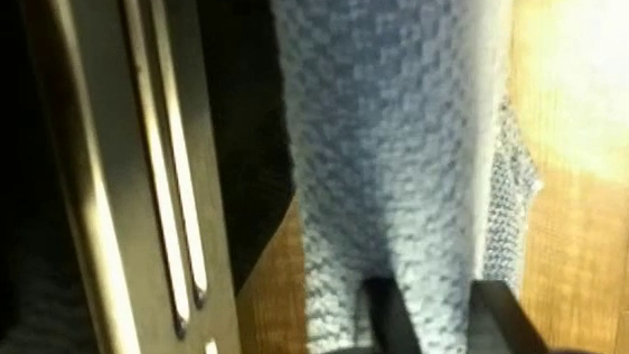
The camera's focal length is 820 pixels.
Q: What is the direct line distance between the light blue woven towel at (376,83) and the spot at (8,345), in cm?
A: 8.4 centimetres.
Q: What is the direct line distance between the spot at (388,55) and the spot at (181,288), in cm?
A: 7.6 centimetres.
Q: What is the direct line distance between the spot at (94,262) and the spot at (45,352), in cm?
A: 2.2 centimetres.
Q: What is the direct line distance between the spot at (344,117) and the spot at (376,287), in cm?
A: 3.6 centimetres.
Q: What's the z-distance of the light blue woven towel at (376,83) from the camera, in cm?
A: 16.5 centimetres.
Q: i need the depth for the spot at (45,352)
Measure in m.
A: 0.140 metres.
